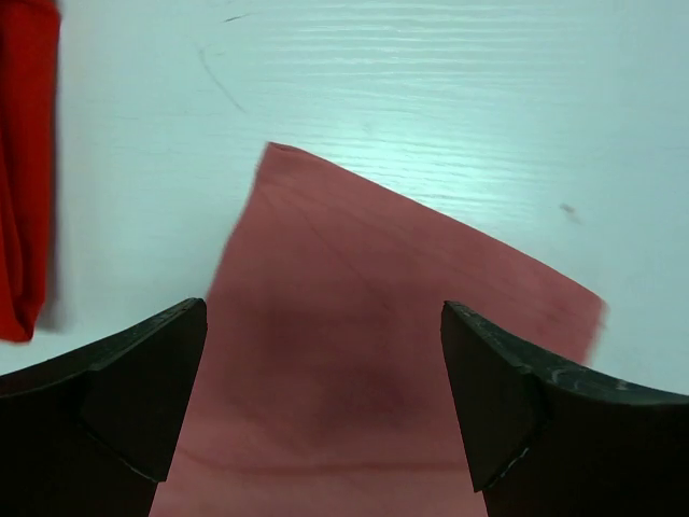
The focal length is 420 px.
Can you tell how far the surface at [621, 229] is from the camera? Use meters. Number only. 0.209
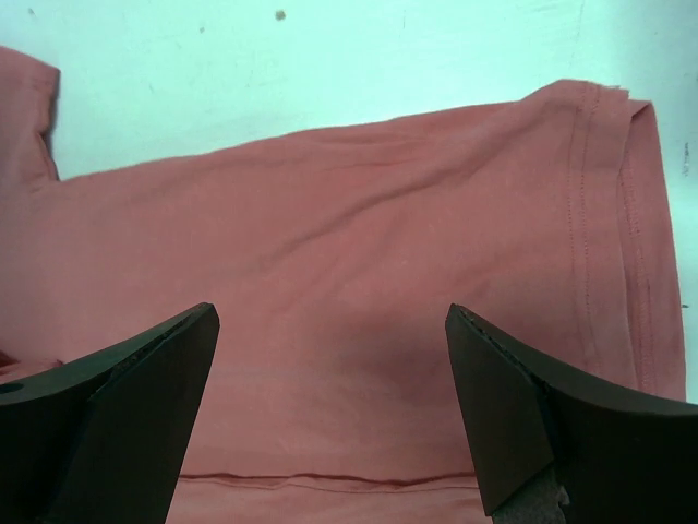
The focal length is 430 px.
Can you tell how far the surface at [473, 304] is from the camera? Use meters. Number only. 0.229
